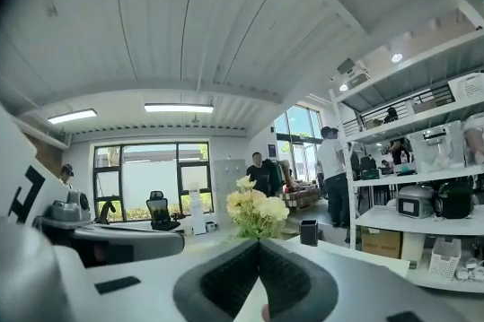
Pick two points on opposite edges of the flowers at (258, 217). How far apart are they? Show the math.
Real size ~ 14.5 cm
Endpoints: (228, 196), (281, 233)
Size in pixels = sqrt((281 - 228)**2 + (233 - 196)**2) = 65 px
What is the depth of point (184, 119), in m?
2.968
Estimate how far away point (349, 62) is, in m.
1.045
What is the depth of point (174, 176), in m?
3.399
